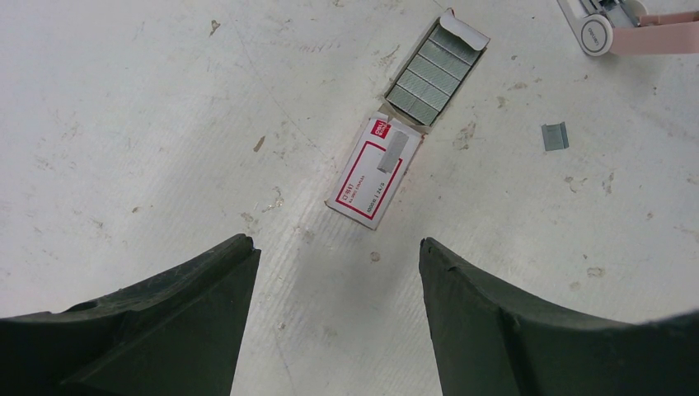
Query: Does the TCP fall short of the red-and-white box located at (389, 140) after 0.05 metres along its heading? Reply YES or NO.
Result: YES
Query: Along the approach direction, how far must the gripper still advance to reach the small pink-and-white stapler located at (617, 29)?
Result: 5.5 inches
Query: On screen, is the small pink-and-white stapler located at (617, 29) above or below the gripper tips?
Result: Above
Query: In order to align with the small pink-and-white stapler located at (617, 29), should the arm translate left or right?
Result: Right
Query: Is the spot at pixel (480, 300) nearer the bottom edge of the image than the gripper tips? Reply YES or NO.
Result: YES
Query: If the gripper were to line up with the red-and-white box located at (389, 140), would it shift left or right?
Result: Right
